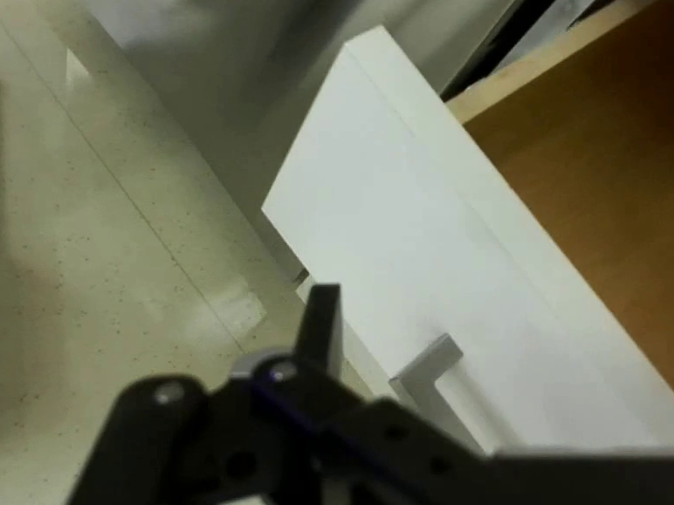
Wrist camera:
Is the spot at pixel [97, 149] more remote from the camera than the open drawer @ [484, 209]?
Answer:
Yes.
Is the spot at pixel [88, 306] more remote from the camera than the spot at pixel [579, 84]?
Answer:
Yes.
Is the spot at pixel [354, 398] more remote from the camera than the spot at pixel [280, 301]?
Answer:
No.
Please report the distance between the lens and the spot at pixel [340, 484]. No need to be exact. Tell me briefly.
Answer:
10 centimetres, roughly.
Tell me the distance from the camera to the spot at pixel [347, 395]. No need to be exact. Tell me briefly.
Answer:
11 centimetres, roughly.
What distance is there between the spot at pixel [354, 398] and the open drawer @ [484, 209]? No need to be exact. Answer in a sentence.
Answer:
I get 14 centimetres.
